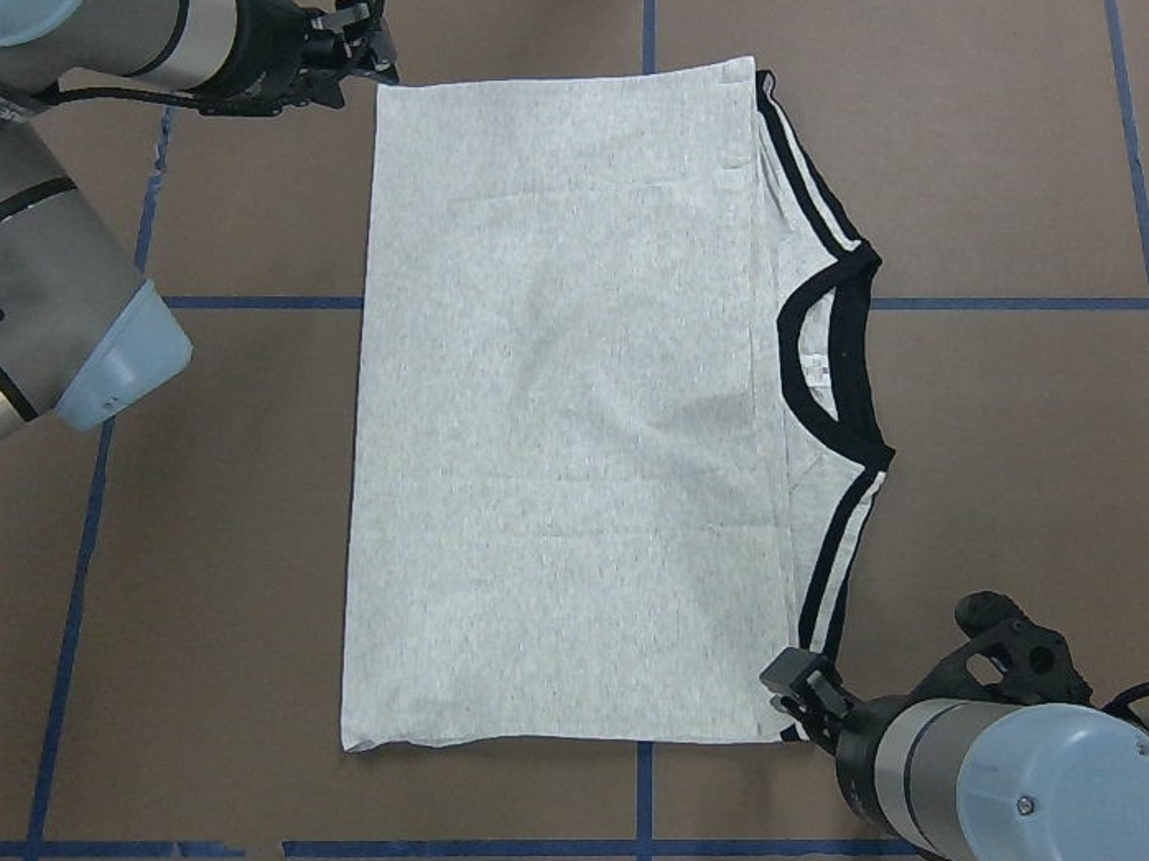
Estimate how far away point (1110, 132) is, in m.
0.964
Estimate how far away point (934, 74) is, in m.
0.978
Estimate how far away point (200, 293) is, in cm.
89.6
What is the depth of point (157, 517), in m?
0.828
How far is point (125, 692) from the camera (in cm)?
79.0
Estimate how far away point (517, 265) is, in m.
0.902
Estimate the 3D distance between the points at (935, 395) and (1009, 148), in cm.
23.6
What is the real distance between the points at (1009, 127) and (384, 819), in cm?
72.7
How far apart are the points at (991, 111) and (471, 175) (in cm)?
43.7
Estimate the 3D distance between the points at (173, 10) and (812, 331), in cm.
49.3
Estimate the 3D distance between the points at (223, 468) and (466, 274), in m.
0.233
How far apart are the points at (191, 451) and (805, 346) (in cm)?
46.6
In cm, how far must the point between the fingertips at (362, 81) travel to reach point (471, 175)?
13.9
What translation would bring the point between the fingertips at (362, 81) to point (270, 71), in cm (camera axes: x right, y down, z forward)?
-1.2, 4.1, -14.7
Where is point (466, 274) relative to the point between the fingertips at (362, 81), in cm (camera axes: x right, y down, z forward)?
5.5, 12.0, 9.6
